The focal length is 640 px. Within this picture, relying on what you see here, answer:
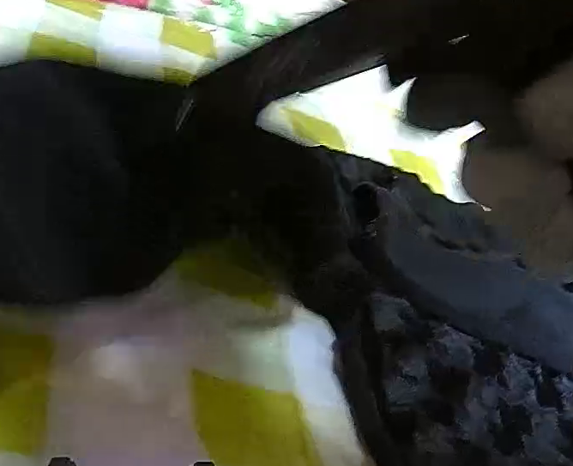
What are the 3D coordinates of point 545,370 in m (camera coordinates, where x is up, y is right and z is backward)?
(-0.085, 0.180, -0.406)

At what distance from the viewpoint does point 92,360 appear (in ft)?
0.746

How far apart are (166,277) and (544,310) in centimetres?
31.9

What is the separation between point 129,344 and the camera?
9.60 inches

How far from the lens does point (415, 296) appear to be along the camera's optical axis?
398mm

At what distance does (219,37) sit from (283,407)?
17.99 inches

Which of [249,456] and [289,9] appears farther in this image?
[289,9]

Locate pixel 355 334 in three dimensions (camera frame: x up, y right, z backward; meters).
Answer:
(-0.051, 0.036, -0.327)

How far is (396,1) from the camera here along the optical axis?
0.526 ft

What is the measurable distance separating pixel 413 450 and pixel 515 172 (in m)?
0.139

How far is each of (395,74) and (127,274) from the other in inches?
4.64

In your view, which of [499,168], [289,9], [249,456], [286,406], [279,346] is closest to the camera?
[499,168]

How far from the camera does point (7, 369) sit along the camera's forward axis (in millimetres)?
205

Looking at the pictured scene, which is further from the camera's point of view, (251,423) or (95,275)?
(251,423)

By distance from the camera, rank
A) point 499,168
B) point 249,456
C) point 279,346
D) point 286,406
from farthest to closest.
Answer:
point 279,346, point 286,406, point 249,456, point 499,168

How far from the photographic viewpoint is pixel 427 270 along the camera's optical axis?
434mm

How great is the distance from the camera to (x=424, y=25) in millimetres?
164

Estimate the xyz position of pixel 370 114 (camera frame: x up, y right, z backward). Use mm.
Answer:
(120, 88, -643)

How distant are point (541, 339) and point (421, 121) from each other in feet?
0.964

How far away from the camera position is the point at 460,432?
308 mm

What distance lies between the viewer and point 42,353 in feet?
0.718

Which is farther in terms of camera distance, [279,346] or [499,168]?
[279,346]

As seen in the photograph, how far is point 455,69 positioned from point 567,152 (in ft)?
0.138
